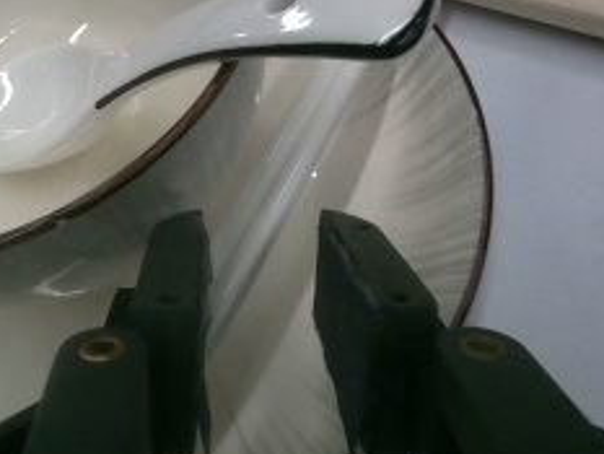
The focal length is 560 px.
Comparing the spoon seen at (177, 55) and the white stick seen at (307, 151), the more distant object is the white stick.
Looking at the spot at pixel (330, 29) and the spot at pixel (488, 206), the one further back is the spot at pixel (488, 206).
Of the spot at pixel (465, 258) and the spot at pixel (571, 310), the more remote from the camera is the spot at pixel (571, 310).
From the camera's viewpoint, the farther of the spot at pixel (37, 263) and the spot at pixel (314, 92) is the spot at pixel (314, 92).
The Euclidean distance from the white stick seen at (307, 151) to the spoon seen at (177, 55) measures 5.2 cm.
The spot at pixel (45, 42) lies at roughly 14.9 cm from the camera.
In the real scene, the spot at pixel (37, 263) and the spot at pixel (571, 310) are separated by 12.8 cm, point to point.
